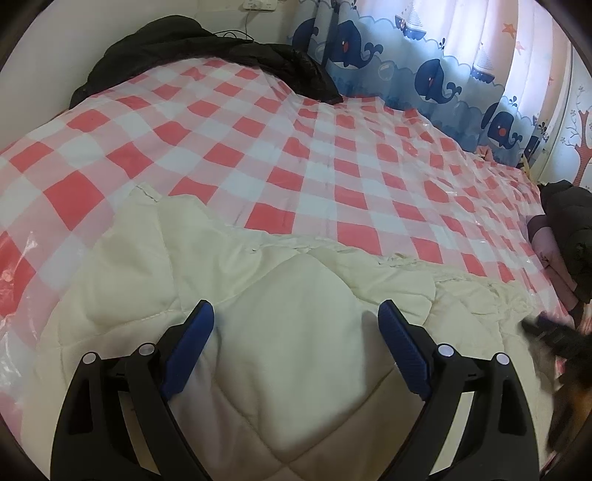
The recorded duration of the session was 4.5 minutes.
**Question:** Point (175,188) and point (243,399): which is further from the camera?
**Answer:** Point (175,188)

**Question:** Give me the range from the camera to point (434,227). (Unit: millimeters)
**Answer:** 321 mm

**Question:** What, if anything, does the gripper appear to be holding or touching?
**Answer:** The open gripper fingers appear to be against a puffy, off-white quilted item, without a clear grasp on it.

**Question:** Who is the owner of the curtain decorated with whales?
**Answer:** The photo does not indicate who owns the curtain.

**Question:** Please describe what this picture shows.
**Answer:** The picture shows a puffy, off-white quilted item in front of two blue-tipped gripper fingers, lying on a red-and-white checked surface, with dark padded items and a blue whale-patterned curtain in the background.

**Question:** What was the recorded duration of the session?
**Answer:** 4.5 minutes

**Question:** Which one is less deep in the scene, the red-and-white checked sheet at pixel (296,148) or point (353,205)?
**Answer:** Point (353,205)

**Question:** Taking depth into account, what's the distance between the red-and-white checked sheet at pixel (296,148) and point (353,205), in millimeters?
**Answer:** 180 mm

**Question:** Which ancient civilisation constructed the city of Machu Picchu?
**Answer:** Machu Picchu was constructed by the Inca civilisation.

